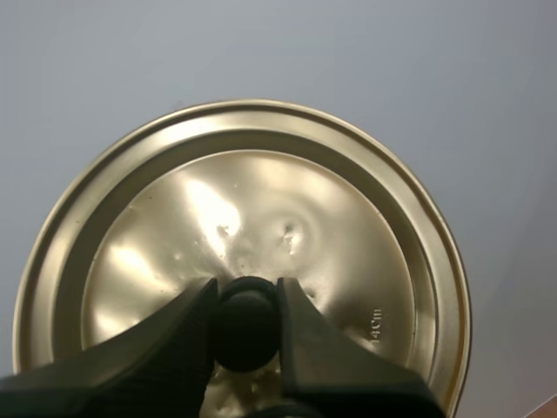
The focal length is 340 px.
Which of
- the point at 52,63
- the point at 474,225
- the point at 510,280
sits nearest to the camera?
the point at 52,63

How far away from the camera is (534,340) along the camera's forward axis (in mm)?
446

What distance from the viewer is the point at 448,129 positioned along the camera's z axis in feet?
1.085

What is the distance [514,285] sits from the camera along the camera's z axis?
40.9 cm

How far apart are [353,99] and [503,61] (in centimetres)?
15.0

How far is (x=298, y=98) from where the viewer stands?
1.043ft

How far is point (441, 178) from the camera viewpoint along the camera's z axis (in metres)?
0.345

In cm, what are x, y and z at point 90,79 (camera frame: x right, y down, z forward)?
(-17.6, -11.6, 30.3)

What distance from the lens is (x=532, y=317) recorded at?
431 millimetres

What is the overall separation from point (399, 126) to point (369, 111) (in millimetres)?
32

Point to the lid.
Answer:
[262,200]

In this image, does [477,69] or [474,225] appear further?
[474,225]

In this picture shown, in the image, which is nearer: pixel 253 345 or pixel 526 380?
pixel 253 345

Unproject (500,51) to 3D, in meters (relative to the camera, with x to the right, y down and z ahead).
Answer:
(0.206, -0.149, 0.319)

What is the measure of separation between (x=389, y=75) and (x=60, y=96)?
30.2 centimetres

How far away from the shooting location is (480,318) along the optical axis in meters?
0.415

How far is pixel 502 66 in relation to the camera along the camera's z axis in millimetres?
323

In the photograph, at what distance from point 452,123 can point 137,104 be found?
0.987 feet
